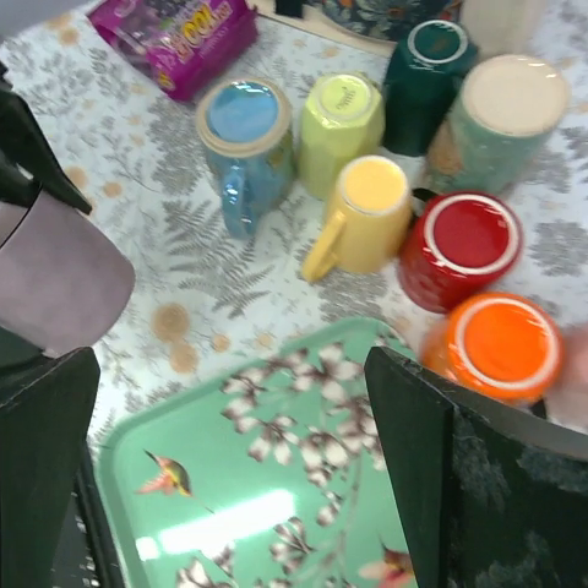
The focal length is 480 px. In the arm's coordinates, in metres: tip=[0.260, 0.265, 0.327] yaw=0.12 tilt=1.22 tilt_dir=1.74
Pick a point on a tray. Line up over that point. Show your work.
Tray: at (246, 483)
Spot straight below the gripper: (278, 435)
Offset right in the picture ≈ -0.030 m
Offset up in the picture ≈ -0.041 m
Picture right, in the arm's axes = (cos(yaw), sin(yaw)) = (cos(0.12), sin(0.12)) = (0.993, 0.120)
Picture up, in the arm's axes = (-sin(yaw), cos(yaw)) = (-0.120, 0.993)
Move = offset right · picture right + offset up · picture up = -0.030 · (0.993, 0.120) + (-0.041) · (-0.120, 0.993) = (-0.025, -0.044) m
Target = tip + move = (0.260, 0.265) + (-0.025, -0.044) = (0.235, 0.221) m
Distance to move = √((-0.025)² + (-0.044)²) = 0.051 m
Lined up to begin with (within 0.02 m)? 0.051 ≥ 0.02, so no
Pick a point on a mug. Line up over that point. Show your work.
Mug: at (244, 115)
Spot straight below the gripper: (278, 435)
Offset right in the picture ≈ -0.013 m
Offset up in the picture ≈ 0.257 m
Picture right, in the arm's axes = (cos(yaw), sin(yaw)) = (cos(0.12), sin(0.12)) = (0.993, 0.120)
Picture up, in the arm's axes = (-sin(yaw), cos(yaw)) = (-0.120, 0.993)
Move = offset right · picture right + offset up · picture up = -0.013 · (0.993, 0.120) + 0.257 · (-0.120, 0.993) = (-0.044, 0.254) m
Target = tip + move = (0.260, 0.265) + (-0.044, 0.254) = (0.216, 0.519) m
Distance to move = √((-0.044)² + 0.254²) = 0.258 m
Lined up to begin with (within 0.02 m)? 0.258 ≥ 0.02, so no
